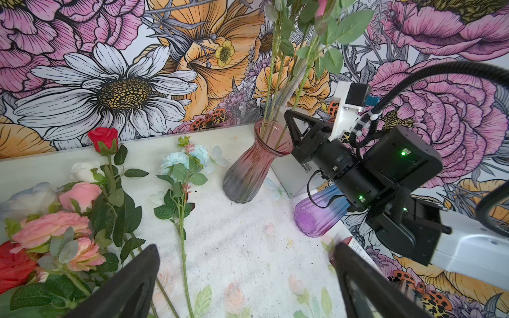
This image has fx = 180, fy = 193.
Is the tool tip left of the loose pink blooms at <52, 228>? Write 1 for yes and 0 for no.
0

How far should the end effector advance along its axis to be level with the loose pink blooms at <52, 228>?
That'd be 11.1 cm.

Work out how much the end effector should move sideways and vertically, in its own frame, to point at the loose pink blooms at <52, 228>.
Move 26.8 cm to the left and 10.7 cm down.

